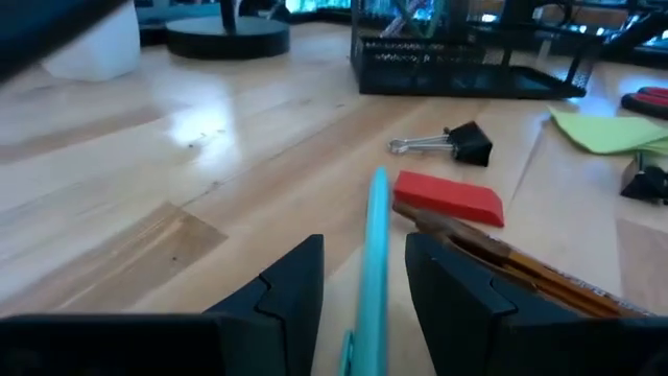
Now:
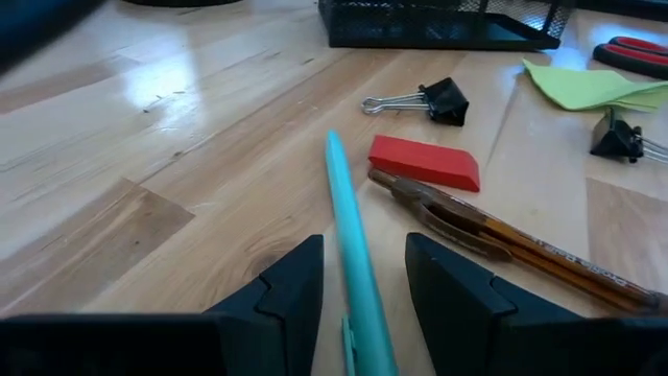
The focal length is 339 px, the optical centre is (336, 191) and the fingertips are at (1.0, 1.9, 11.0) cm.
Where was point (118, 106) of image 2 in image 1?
[167, 141]
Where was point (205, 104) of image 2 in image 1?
[243, 142]
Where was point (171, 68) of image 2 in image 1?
[215, 110]
